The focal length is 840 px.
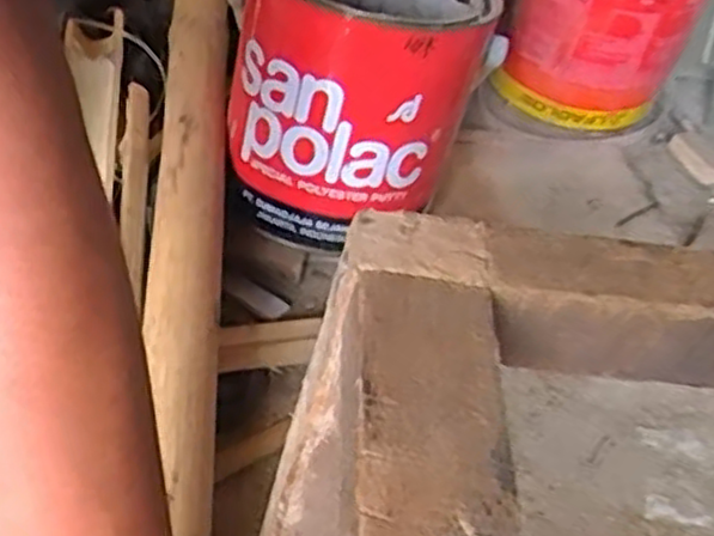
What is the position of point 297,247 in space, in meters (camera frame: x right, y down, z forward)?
(-0.040, -0.013, 0.555)

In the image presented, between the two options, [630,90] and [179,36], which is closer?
[179,36]

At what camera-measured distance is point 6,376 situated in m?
0.21

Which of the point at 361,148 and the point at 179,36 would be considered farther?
the point at 179,36

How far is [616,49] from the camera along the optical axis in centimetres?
73.2

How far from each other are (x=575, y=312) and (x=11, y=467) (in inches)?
5.97

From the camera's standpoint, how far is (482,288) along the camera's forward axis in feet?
0.68

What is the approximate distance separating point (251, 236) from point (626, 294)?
0.35 metres

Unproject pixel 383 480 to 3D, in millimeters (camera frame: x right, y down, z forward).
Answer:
(5, 41, 161)

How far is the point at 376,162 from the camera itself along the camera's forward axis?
1.713 feet

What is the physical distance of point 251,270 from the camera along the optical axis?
54.6cm

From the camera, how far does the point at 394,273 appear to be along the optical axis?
20.3 centimetres

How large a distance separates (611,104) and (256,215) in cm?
38.2

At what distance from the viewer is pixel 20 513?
0.22m

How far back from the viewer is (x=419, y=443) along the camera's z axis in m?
0.17

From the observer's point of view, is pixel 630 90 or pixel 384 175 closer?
pixel 384 175

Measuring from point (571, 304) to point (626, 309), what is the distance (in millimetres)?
14

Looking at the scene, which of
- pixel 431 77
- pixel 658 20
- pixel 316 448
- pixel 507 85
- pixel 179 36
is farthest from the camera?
pixel 507 85

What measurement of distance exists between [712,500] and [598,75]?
0.38 meters

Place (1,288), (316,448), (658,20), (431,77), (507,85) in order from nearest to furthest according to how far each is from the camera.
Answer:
(1,288) → (316,448) → (431,77) → (658,20) → (507,85)

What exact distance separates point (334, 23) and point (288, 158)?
0.281 feet

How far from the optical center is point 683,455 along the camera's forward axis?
0.54 metres

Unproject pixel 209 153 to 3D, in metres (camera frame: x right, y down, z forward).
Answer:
(-0.093, -0.072, 0.529)
